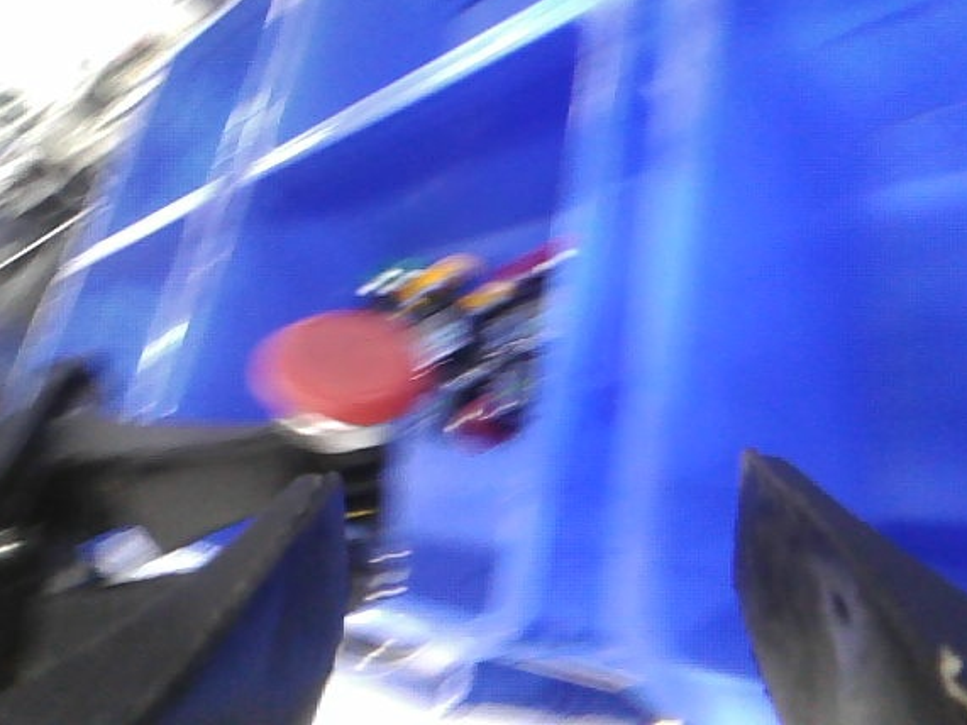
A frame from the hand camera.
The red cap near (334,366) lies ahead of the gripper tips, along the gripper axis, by 3.2 inches.
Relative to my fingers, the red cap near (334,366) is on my left.
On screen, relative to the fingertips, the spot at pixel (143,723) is lower.
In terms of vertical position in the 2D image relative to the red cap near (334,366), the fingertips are further down.
